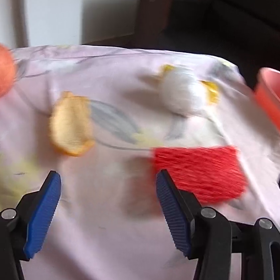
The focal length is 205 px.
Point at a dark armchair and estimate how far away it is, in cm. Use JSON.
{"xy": [244, 10], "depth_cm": 87.7}
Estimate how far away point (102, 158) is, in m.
0.199
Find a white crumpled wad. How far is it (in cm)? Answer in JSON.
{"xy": [181, 92], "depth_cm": 22.8}
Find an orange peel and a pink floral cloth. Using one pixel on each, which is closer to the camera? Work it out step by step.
Orange peel: pixel (72, 128), depth ~ 21.3 cm
Pink floral cloth: pixel (111, 263), depth ~ 12.8 cm
Depths: 12.8 < 21.3
Closer to the camera: pink floral cloth
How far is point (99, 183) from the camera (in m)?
0.179
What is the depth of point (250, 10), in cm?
85.3
